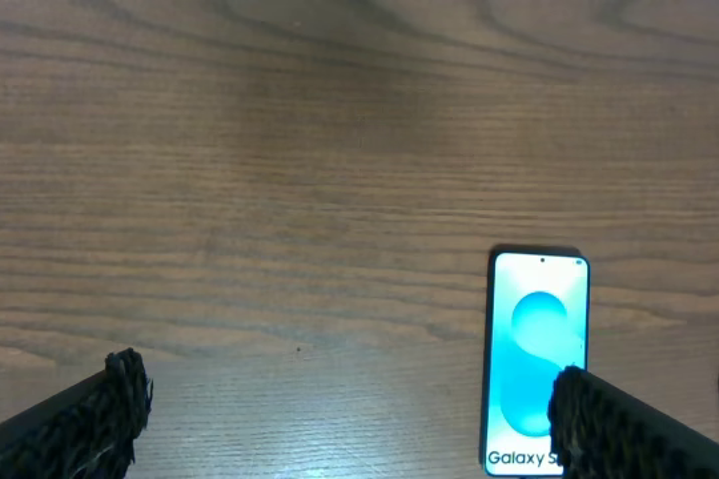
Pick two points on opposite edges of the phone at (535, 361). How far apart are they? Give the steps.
Real span ≈ 7.7 cm
Edge pixels: (483, 359), (586, 364)
Span in the image = √((586 − 483)² + (364 − 359)²) = 103 px
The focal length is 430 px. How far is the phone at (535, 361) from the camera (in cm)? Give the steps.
Depth = focal length × real span ÷ span in the image = 430 × 7.7 ÷ 103 = 32.1 cm
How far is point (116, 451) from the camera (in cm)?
9.0
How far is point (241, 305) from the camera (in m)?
0.29
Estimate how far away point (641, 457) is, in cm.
7.0
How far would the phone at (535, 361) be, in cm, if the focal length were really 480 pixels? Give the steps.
Depth = focal length × real span ÷ span in the image = 480 × 7.7 ÷ 103 = 35.9 cm
